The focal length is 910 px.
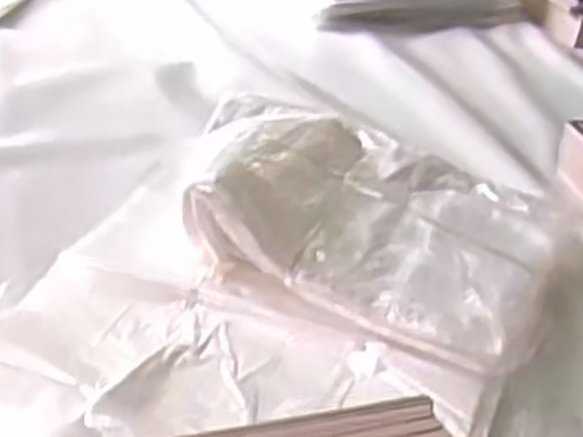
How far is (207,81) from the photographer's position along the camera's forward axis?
3.050 feet

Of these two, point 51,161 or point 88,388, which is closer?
point 88,388

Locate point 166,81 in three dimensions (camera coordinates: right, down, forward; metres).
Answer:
(-0.129, -0.140, 0.932)

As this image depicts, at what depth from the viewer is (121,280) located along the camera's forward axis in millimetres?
668

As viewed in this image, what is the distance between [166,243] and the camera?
2.305 ft

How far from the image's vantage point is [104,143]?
2.722 ft

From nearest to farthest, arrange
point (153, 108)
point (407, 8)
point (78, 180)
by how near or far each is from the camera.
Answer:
point (78, 180) < point (153, 108) < point (407, 8)

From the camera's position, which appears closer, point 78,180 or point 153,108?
point 78,180

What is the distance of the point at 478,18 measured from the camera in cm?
117.5

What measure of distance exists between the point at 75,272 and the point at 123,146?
0.19 m

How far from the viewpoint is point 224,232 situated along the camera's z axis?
654 millimetres

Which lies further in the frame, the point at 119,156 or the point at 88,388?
the point at 119,156

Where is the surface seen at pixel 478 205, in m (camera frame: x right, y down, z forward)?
(0.151, -0.010, 0.741)

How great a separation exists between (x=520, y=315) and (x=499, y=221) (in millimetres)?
100

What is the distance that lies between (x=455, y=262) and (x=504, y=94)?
38.2 cm

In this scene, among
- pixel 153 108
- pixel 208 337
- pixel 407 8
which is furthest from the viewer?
pixel 407 8

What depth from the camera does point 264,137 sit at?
2.475ft

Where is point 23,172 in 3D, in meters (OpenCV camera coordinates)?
(-0.233, -0.040, 0.786)

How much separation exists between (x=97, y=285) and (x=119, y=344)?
0.07 metres

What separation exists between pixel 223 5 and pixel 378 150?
0.45m

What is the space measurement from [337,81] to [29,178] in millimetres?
394

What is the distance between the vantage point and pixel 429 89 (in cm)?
100.9

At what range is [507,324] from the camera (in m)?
0.63
